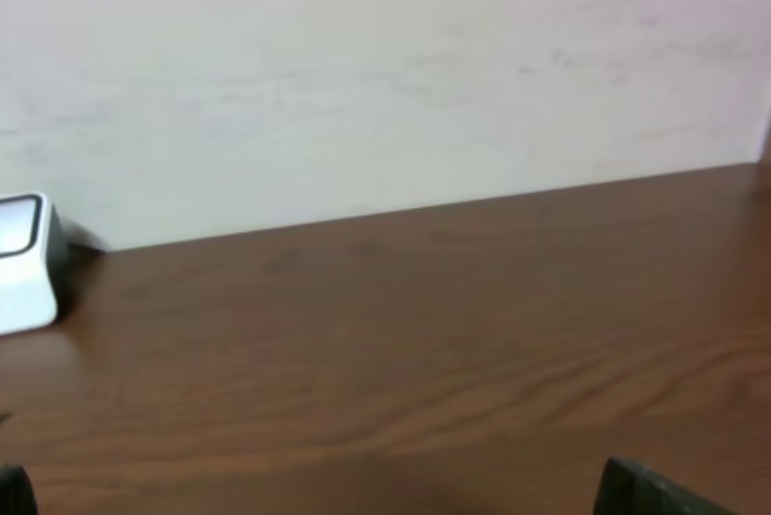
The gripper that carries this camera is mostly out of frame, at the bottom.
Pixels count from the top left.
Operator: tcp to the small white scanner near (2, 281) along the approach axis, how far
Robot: 354 mm
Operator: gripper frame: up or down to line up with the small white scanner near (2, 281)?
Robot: down
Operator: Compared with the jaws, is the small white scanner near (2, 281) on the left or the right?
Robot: left
